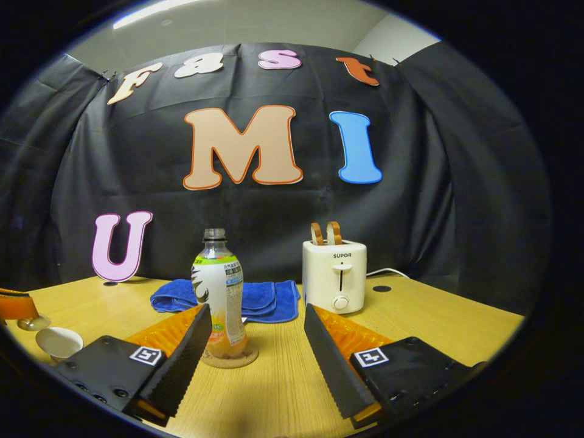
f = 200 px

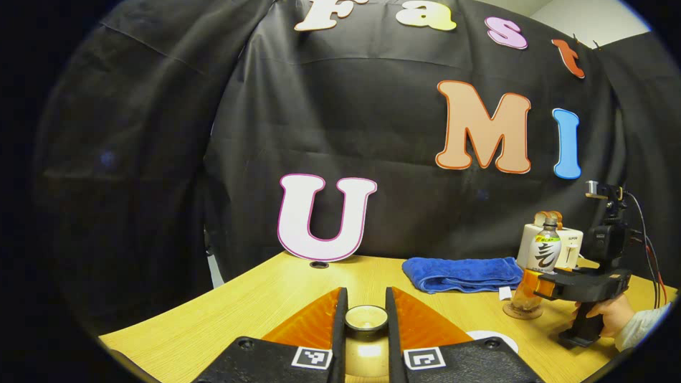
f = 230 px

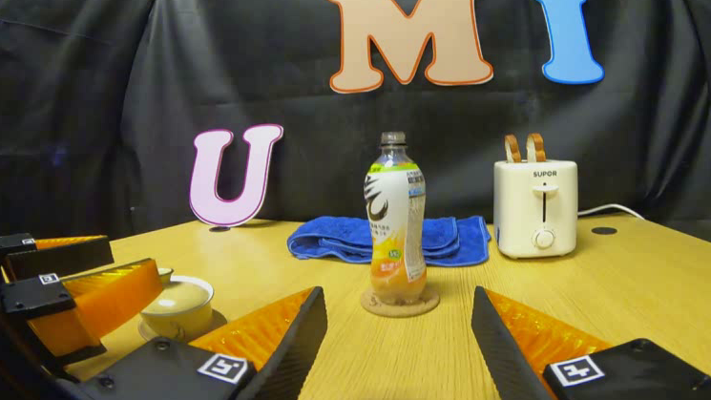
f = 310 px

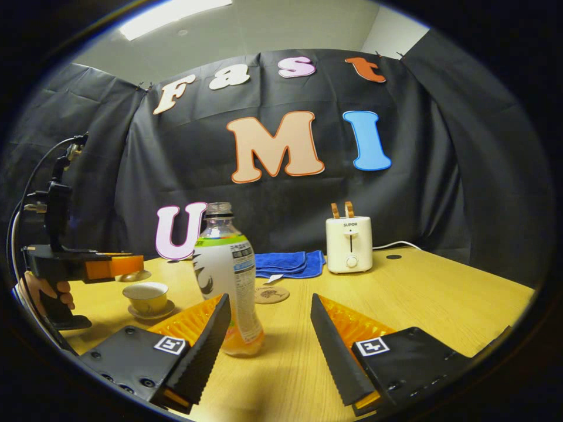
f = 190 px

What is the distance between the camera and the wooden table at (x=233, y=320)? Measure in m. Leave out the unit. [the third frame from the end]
0.282
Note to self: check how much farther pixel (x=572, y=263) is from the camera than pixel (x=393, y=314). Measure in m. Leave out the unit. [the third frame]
0.064
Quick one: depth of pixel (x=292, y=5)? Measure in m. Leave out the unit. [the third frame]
0.632
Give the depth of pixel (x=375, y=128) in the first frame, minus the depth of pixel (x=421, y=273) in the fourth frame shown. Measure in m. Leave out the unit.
0.287
